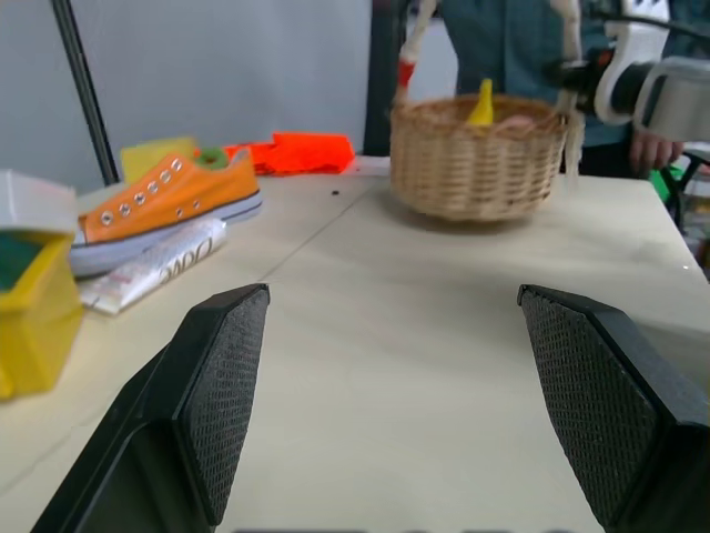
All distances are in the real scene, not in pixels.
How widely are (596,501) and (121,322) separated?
0.37 m

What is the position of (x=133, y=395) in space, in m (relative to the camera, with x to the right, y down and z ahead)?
(-0.032, 0.018, 0.062)

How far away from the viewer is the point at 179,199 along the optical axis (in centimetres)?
48.8

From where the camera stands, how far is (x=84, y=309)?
0.37 meters

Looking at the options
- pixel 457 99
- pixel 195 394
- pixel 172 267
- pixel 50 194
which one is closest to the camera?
pixel 195 394

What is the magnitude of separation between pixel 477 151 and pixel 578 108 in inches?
4.18

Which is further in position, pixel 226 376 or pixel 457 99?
pixel 457 99

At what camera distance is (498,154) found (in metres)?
0.43

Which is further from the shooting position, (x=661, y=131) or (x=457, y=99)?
(x=457, y=99)

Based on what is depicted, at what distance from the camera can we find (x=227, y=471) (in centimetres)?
7.5

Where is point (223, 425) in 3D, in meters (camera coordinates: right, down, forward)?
(-0.022, 0.026, 0.072)

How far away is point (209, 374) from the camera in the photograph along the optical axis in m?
0.07

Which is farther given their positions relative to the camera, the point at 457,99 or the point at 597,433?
the point at 457,99

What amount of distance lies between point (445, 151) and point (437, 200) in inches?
2.02

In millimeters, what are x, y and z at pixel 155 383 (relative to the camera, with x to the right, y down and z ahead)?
(-29, 17, 63)

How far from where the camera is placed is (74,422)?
10.30 inches

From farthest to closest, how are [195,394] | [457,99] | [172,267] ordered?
[457,99], [172,267], [195,394]

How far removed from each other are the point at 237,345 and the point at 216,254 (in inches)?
16.09

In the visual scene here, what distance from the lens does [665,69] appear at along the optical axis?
0.32 meters

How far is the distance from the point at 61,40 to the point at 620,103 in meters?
0.88

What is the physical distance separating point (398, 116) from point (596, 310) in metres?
0.43

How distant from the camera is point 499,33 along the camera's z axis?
2.589ft

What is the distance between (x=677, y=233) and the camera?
19.30 inches
